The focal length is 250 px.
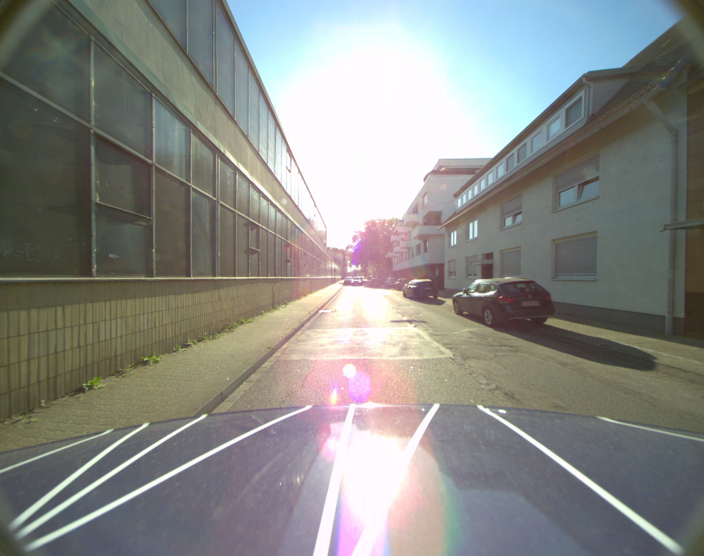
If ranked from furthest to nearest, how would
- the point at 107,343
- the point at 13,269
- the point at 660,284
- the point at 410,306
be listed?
the point at 410,306
the point at 660,284
the point at 107,343
the point at 13,269

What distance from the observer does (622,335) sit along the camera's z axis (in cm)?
729

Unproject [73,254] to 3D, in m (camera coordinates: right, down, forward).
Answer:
(-3.43, -0.32, 3.03)

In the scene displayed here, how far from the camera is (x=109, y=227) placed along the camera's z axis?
11.3ft

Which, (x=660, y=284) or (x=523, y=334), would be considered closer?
(x=660, y=284)

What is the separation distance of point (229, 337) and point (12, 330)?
13.6ft

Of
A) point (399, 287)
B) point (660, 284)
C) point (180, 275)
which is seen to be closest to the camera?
point (180, 275)

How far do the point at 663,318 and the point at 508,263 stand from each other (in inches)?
284

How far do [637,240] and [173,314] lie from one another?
38.3 ft

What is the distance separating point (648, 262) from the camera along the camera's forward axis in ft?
21.8

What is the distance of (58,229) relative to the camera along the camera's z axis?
9.46 feet

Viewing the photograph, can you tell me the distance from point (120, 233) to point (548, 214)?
44.0ft

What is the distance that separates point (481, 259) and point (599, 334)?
8711mm

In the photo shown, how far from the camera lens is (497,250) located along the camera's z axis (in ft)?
46.3

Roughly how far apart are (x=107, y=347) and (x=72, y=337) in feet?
1.57

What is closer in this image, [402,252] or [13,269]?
[13,269]

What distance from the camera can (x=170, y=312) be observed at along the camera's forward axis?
14.7 feet

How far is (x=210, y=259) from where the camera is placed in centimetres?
598

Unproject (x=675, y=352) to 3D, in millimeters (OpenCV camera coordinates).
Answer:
(7927, 1761, 6077)

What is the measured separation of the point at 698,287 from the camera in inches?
223

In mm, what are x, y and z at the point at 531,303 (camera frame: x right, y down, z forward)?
(5468, 687, 7601)

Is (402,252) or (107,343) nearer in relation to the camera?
(107,343)

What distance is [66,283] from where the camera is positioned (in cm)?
296
